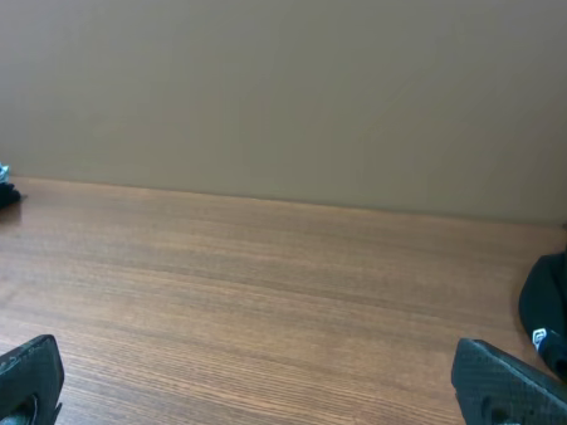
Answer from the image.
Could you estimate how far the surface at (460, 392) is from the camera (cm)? 9.5 cm
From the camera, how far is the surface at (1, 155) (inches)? 29.2 in
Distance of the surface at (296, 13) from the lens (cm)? 53.3 cm
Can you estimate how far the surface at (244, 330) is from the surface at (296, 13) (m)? 0.405 m
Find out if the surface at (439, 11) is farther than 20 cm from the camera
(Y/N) Y
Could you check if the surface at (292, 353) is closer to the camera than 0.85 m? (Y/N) Y
